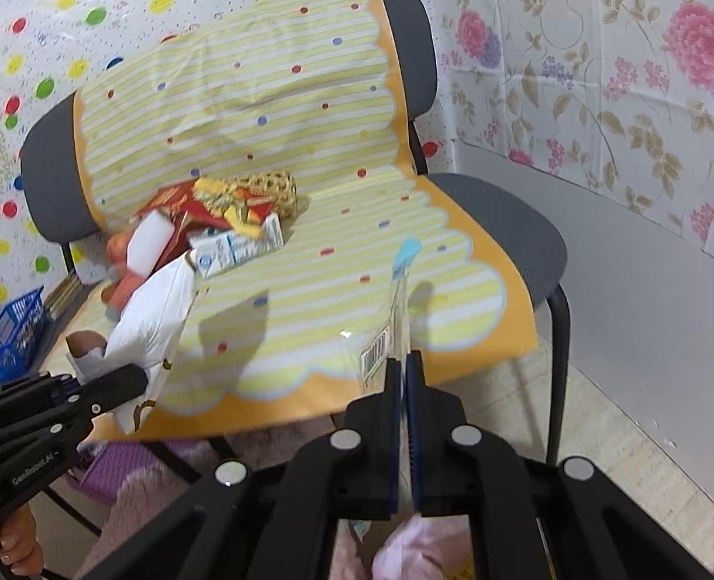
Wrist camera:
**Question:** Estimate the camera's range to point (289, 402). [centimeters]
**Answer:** 26.7 cm or so.

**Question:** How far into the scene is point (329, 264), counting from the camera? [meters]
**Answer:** Around 0.367 m.

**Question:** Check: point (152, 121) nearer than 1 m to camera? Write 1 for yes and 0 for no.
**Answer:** 1

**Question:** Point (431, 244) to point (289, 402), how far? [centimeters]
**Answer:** Close to 20.0 cm.

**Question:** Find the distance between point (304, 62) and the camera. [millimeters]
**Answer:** Roughly 473 mm from the viewpoint.

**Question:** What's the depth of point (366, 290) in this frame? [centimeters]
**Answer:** 31.3 cm from the camera.

